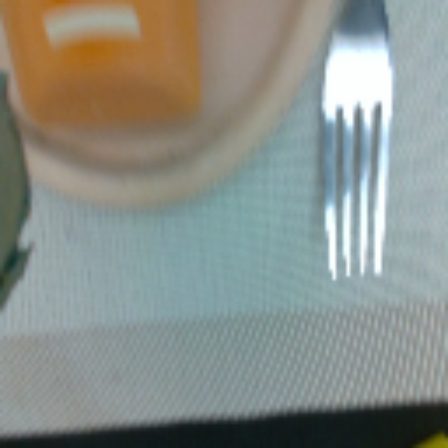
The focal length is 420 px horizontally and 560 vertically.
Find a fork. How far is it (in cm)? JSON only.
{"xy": [358, 85], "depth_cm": 14.9}
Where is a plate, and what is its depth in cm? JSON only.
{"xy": [257, 54], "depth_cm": 14.5}
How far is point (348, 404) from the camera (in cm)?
19.8
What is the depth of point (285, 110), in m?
0.152
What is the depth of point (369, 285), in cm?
17.7
